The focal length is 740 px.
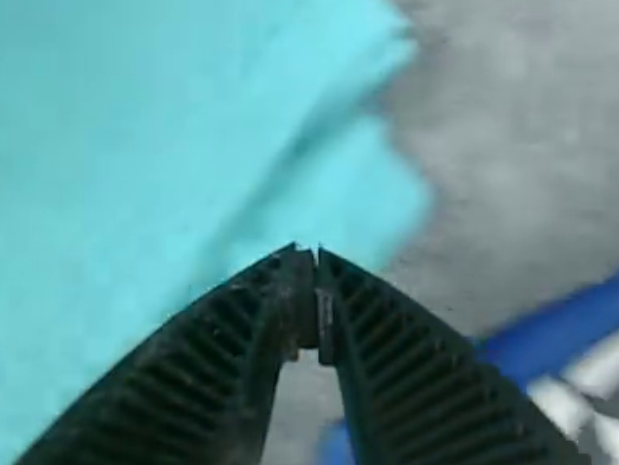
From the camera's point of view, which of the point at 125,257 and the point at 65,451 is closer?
the point at 65,451

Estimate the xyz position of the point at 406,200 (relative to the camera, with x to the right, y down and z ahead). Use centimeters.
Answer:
(2.6, -0.8, 19.6)

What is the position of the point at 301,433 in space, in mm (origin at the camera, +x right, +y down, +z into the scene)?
(-2, 56, 213)

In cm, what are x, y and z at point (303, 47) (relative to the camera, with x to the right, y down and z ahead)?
(-0.2, -4.5, 17.8)

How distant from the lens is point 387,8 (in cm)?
17.9

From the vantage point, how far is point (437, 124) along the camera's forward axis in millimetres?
191

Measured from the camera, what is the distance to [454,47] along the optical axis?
18.5cm

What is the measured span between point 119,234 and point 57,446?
99 mm

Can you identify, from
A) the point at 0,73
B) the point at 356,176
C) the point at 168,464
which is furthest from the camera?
the point at 356,176

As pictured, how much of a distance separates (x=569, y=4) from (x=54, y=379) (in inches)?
6.44

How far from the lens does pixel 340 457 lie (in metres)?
0.199

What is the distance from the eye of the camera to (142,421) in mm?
94

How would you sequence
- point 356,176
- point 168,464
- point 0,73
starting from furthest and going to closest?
point 356,176, point 0,73, point 168,464

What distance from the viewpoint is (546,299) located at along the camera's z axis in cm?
21.3

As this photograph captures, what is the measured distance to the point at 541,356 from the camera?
0.197 m

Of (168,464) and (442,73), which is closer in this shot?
(168,464)

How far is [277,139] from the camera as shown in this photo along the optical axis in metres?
0.184

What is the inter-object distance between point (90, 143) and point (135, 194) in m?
0.016

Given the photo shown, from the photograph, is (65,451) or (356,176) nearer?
(65,451)

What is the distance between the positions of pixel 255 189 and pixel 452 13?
6.7cm

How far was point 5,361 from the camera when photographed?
19.0cm
